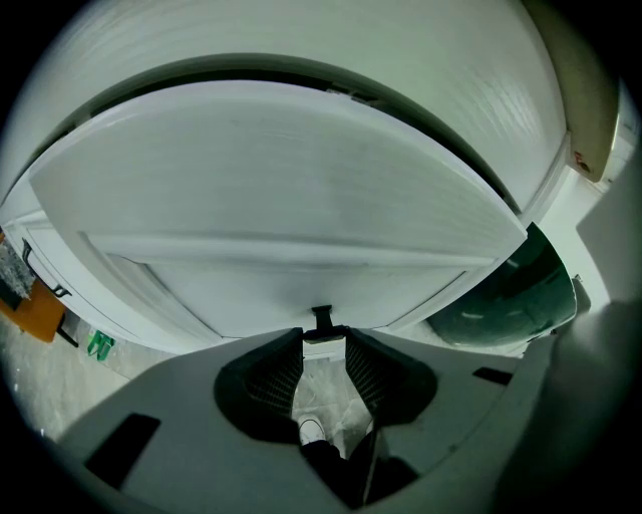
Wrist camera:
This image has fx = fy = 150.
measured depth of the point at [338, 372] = 49 centimetres.
